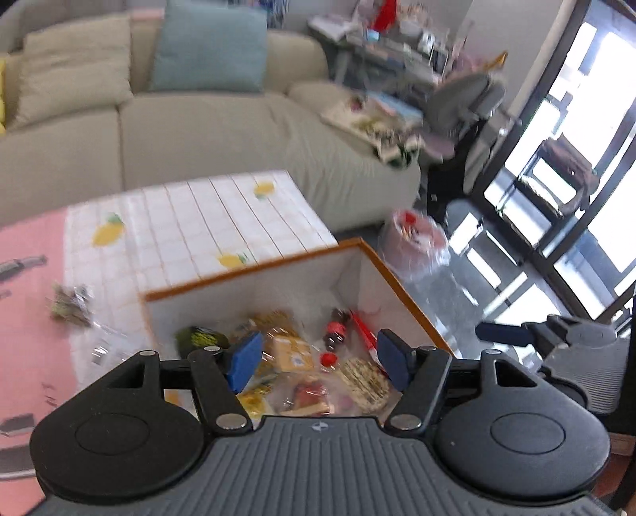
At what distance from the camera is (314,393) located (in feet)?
0.880

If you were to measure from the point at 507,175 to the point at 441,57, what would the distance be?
995mm

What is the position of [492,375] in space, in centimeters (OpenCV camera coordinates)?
(5.1, 3.2, 7.2)

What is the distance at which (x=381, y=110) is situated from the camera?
0.979 meters

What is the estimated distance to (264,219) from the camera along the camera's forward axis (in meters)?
0.553

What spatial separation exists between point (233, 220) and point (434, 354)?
48.6 cm

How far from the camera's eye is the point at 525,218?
174.4 centimetres

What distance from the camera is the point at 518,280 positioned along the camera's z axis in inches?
71.65

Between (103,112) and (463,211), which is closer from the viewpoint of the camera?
(103,112)

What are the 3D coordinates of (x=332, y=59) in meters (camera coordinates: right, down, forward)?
(0.068, -1.104, 1.313)

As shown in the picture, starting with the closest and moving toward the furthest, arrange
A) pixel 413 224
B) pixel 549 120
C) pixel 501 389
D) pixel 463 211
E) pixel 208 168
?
1. pixel 501 389
2. pixel 208 168
3. pixel 413 224
4. pixel 549 120
5. pixel 463 211

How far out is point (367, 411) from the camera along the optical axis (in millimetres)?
328

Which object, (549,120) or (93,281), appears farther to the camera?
(549,120)

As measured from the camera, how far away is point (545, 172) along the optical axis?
1.479 meters

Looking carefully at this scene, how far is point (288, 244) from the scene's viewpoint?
20.71 inches

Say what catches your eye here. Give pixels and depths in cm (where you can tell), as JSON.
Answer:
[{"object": "beige sofa", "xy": [199, 131], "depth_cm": 68.7}, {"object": "office chair", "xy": [465, 107], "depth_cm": 103.5}, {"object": "small cola bottle", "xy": [336, 332], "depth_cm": 39.4}, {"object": "tiled lemon-print cloth", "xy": [199, 214], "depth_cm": 50.6}, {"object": "pink mat", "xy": [28, 286]}, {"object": "loose snack bag", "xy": [72, 306], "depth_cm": 28.7}]

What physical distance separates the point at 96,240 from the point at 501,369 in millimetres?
538

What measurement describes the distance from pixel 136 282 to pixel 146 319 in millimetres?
178
